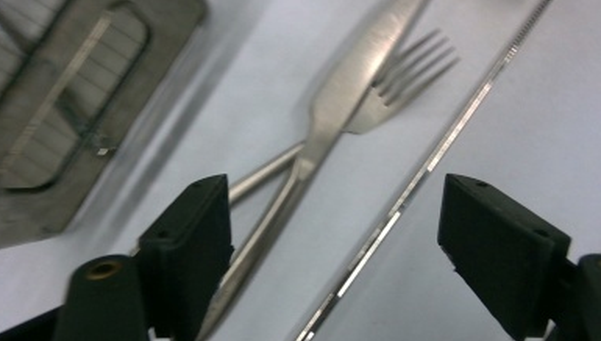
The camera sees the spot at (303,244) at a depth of 18 centimeters.
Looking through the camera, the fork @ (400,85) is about 18 centimeters away.
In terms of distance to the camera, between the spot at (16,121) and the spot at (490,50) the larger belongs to the spot at (490,50).
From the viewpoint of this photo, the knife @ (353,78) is 17 centimeters away.
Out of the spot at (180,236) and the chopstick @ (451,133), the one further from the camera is the chopstick @ (451,133).
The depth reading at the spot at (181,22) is 16 centimeters.
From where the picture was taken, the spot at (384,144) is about 18 centimeters away.
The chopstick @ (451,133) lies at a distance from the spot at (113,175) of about 18 centimeters.
